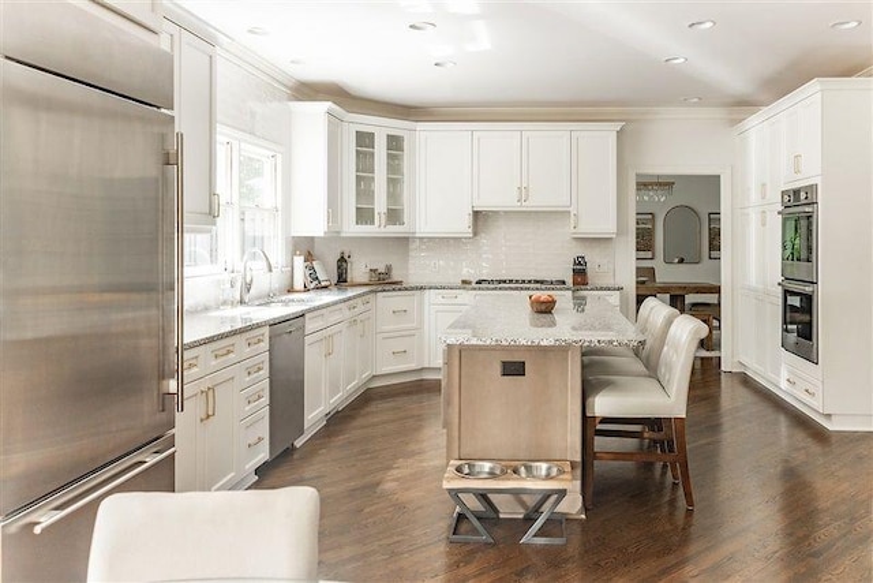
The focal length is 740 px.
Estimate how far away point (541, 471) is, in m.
3.307
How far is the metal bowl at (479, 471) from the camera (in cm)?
332.8
